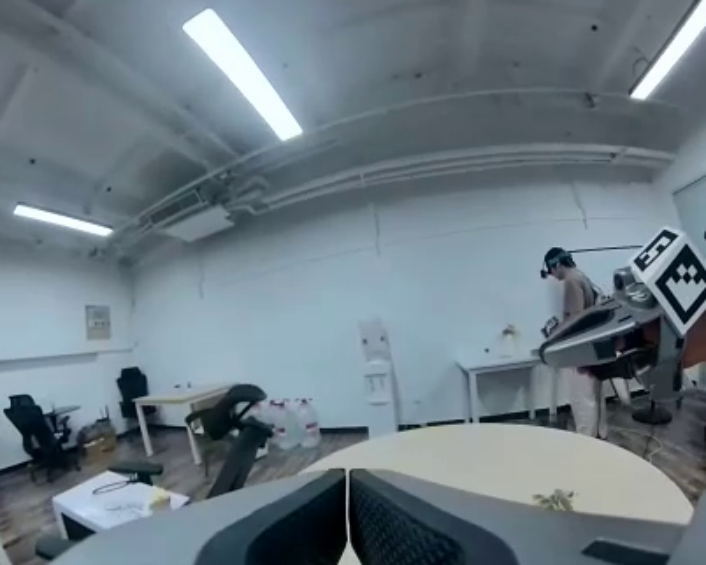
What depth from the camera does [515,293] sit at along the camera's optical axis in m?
2.642

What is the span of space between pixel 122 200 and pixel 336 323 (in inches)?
132.06

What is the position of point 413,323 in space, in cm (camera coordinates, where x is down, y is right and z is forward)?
(43.3, 65.7, 280.8)

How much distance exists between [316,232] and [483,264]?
1932 millimetres

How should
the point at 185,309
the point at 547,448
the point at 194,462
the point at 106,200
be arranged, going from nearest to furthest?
the point at 547,448 < the point at 194,462 < the point at 106,200 < the point at 185,309

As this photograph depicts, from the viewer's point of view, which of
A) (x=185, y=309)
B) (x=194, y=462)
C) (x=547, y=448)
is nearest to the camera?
(x=547, y=448)

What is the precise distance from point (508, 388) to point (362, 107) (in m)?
3.417

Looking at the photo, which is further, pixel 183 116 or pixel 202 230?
pixel 202 230

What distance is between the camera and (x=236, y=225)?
3.541 metres

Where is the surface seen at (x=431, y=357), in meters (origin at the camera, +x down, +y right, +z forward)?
(0.777, 0.845, 2.702)

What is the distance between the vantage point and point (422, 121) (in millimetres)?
2876

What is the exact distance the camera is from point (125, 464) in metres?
0.716

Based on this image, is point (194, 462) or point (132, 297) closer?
point (194, 462)

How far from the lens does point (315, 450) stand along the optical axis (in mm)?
2362

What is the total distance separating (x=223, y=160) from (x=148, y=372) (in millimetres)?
3496

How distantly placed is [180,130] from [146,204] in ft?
5.029

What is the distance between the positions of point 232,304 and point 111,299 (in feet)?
7.738

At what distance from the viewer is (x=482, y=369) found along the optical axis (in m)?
2.058

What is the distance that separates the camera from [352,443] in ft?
8.136

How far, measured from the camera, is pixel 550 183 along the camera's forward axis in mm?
2770

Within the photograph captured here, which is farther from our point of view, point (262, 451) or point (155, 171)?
point (155, 171)

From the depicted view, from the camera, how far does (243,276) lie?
11.060 ft

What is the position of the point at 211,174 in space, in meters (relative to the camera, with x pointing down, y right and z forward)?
(-1.127, -1.375, 2.454)
